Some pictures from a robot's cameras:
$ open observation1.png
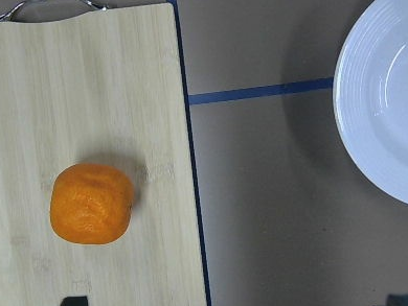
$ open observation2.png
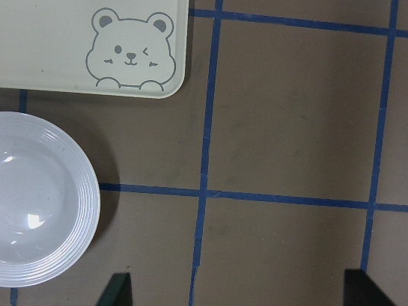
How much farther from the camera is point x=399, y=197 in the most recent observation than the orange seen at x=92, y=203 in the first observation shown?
7.4 centimeters
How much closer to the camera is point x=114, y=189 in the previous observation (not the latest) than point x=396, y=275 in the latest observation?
7.3 centimeters
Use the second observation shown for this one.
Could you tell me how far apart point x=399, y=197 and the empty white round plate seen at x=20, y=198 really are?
roughly 52.0 centimeters
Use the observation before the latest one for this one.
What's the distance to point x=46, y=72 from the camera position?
roughly 46.8 centimeters
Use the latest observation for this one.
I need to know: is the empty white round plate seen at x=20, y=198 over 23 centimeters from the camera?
yes
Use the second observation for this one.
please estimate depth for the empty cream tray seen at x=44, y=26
roughly 45.0 centimeters
